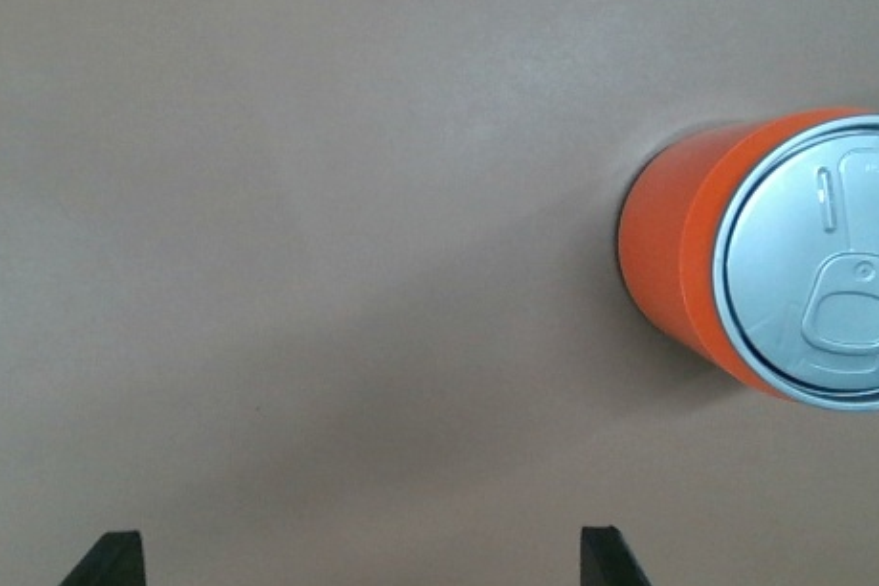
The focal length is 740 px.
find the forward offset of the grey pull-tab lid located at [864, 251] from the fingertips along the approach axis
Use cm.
25
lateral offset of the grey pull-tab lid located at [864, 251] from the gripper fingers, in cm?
right: 26
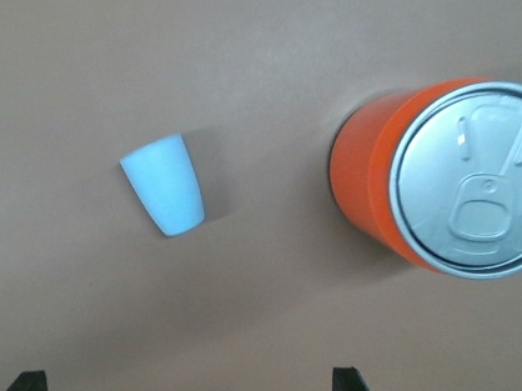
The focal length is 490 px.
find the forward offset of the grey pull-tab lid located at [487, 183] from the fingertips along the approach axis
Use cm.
24
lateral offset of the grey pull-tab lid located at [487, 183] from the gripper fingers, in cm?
right: 23
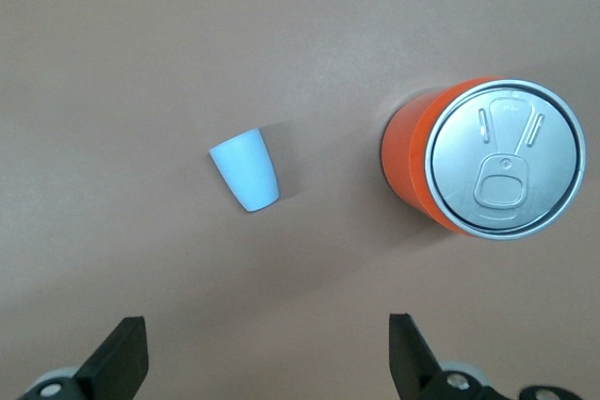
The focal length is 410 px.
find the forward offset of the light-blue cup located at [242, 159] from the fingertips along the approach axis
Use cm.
41
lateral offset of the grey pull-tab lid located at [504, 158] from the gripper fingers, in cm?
right: 23
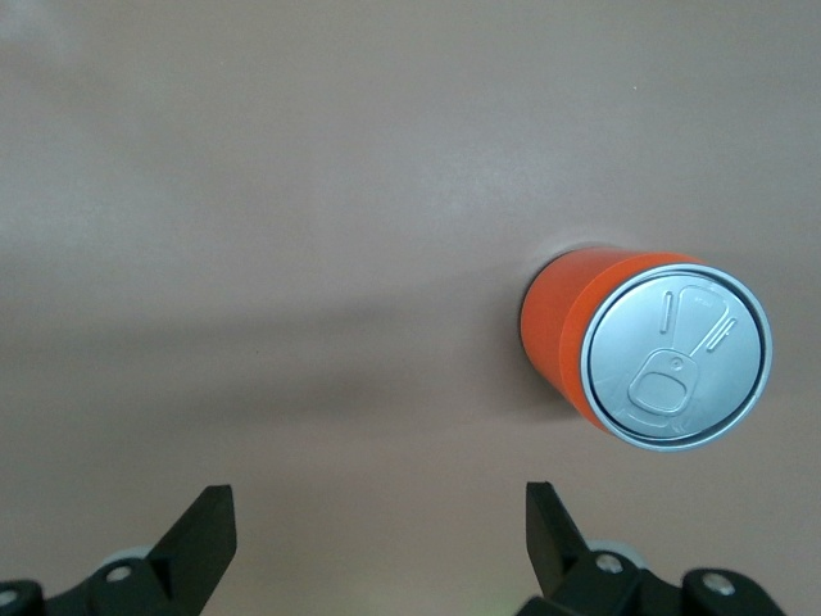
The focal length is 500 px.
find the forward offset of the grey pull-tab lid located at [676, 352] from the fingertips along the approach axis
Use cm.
25
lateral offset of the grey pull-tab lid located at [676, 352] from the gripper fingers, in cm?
right: 24
